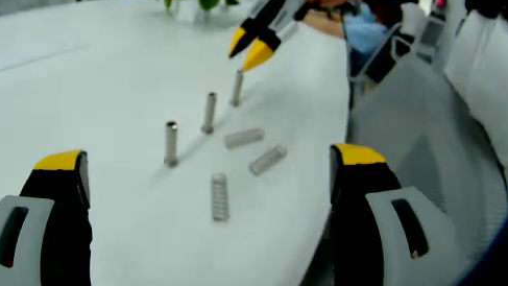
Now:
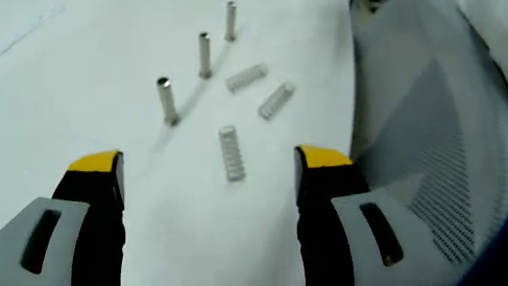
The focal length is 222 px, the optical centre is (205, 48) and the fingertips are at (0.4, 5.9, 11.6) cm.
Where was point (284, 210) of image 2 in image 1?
[260, 251]
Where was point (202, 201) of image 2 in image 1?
[187, 233]
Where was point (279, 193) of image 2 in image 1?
[256, 237]
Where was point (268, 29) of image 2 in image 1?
[271, 100]
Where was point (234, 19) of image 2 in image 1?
[240, 87]
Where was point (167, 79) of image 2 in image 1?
[175, 124]
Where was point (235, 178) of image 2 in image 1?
[220, 218]
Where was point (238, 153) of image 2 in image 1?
[225, 198]
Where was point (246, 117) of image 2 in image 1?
[238, 170]
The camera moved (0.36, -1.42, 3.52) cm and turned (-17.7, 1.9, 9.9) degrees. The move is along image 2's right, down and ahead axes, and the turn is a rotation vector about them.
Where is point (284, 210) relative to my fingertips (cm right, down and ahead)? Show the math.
Same point in image 1: (260, 251)
Lens distortion: too large to triangulate
Estimated depth ≈ 13.7 cm
Right of the camera ≈ 6.4 cm
Down from the camera ≈ 13.2 cm
From the fingertips = (right, down, depth) − fingertips = (6.4, 13.2, 13.7) − (0.4, 5.9, 11.6) = (6.0, 7.3, 2.1) cm
Between the fingers? no
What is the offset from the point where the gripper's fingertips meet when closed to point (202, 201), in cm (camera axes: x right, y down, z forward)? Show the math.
Same point in image 1: (187, 233)
Lens distortion: too large to triangulate
Estimated depth ≈ 14.9 cm
Right of the camera ≈ -0.2 cm
Down from the camera ≈ 12.5 cm
From the fingertips = (right, down, depth) − fingertips = (-0.2, 12.5, 14.9) − (0.4, 5.9, 11.6) = (-0.6, 6.6, 3.3) cm
Between the fingers? no
